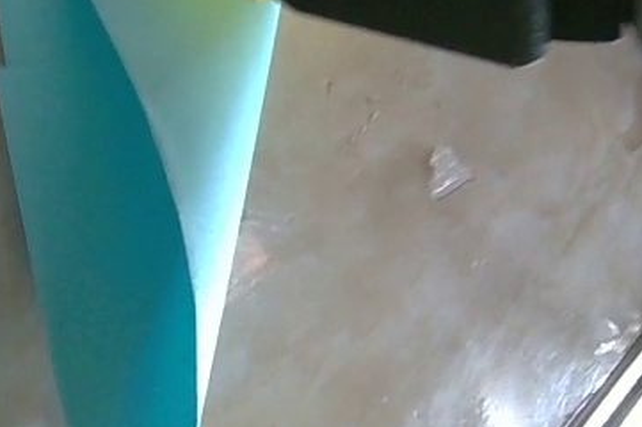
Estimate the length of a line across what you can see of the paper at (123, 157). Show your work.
Actual size ~ 4.3 cm
Endpoints: (15, 171), (253, 142)
Size in pixels = sqrt((253 - 15)**2 + (171 - 142)**2) = 240 px
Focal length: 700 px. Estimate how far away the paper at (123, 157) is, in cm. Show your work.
Distance from the camera = focal length * actual size / size in pixels = 700 * 4.3 / 240 = 12.5 cm
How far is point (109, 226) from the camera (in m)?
0.116
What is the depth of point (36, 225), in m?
0.108
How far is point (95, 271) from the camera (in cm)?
11.5
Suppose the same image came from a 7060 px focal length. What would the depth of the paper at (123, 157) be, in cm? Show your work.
Distance from the camera = focal length * actual size / size in pixels = 7060 * 4.3 / 240 = 126.5 cm
